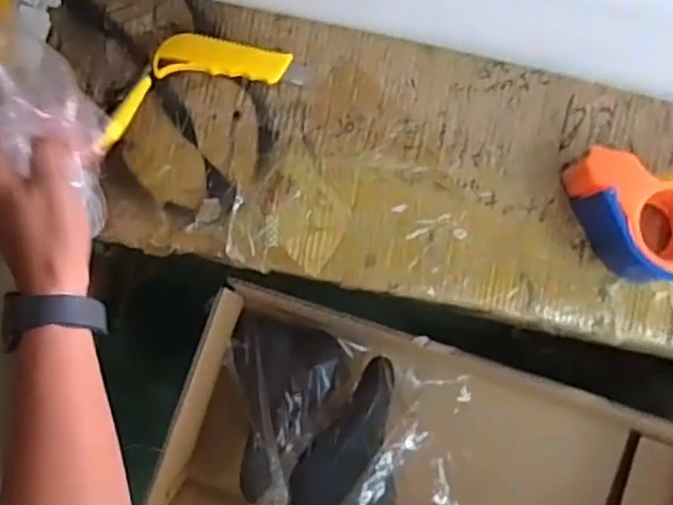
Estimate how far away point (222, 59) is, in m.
0.637
